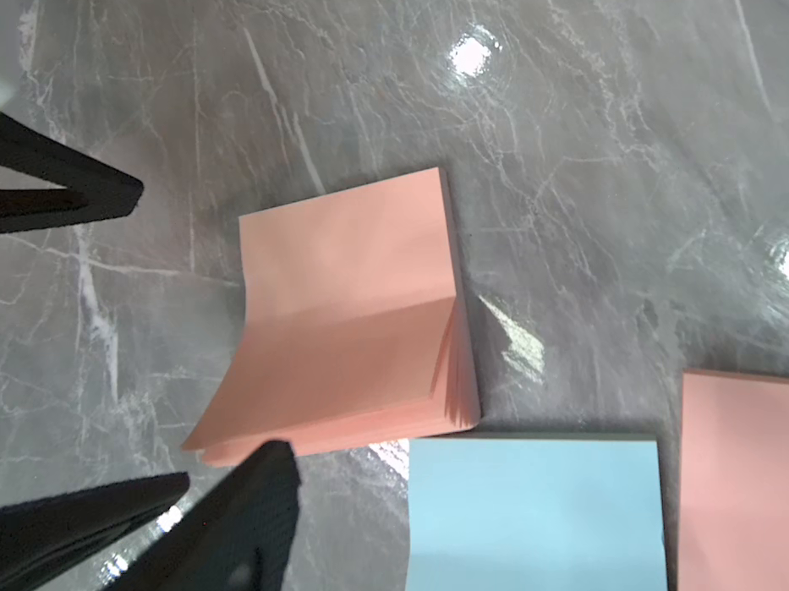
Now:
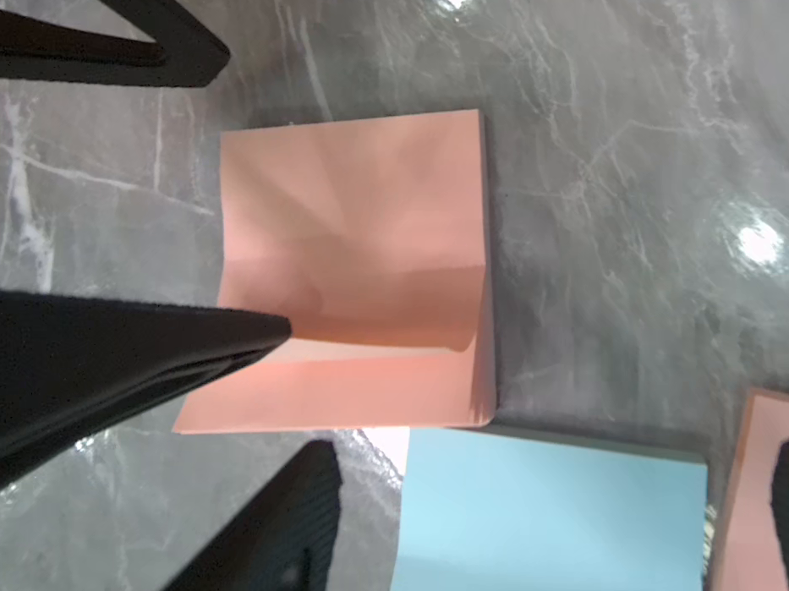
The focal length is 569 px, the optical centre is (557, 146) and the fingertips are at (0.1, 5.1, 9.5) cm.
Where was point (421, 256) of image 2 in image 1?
[403, 295]
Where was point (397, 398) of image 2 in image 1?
[389, 415]
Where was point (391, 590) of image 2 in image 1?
[407, 587]
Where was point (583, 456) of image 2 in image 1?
[554, 448]
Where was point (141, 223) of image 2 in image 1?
[184, 302]
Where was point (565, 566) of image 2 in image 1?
[548, 546]
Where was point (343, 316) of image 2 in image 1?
[342, 353]
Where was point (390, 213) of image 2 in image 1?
[374, 263]
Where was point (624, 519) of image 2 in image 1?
[591, 498]
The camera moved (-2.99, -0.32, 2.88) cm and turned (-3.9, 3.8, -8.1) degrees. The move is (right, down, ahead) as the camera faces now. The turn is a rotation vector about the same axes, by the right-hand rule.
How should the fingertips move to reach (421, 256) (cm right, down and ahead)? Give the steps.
Same point in image 1: (403, 295)
Lens distortion: small
With the camera's turn undone = (403, 295) rotated by (3.9, -3.8, 8.1) degrees = (347, 231)
Disparity in x = 347 - 421 = -74 px
Pixels from centre = 347 - 557 = -210 px
Depth = (focal length · move right - pixels from centre · move ahead) / disparity = (569 · (-2.99) - (-210) · 2.88) / (-74) = (-1701.31 - (-604.8)) / (-74) = -1096.51 / (-74) = 14.8 cm
Right of the camera ≈ -3.5 cm
Down from the camera ≈ 2.7 cm
Offset = (right, down, depth) - fingertips = (-3.5, 2.7, 14.8) - (0.1, 5.1, 9.5) = (-3.6, -2.4, 5.3) cm
Would closing now pinch that exact spot? no
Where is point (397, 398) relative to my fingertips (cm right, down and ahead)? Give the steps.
Same point in image 1: (389, 415)
Lens distortion: small
With the camera's turn undone = (389, 415) rotated by (3.9, -3.8, 8.1) degrees = (319, 346)
Disparity in x = 319 - 397 = -78 px
Pixels from centre = 319 - 557 = -238 px
Depth = (focal length · move right - pixels from centre · move ahead) / disparity = (569 · (-2.99) - (-238) · 2.88) / (-78) = (-1701.31 - (-685.44)) / (-78) = -1015.87 / (-78) = 13.0 cm
Right of the camera ≈ -3.7 cm
Down from the camera ≈ 5.4 cm
Offset = (right, down, depth) - fingertips = (-3.7, 5.4, 13.0) - (0.1, 5.1, 9.5) = (-3.8, 0.3, 3.5) cm
Would closing now pinch that exact spot? no
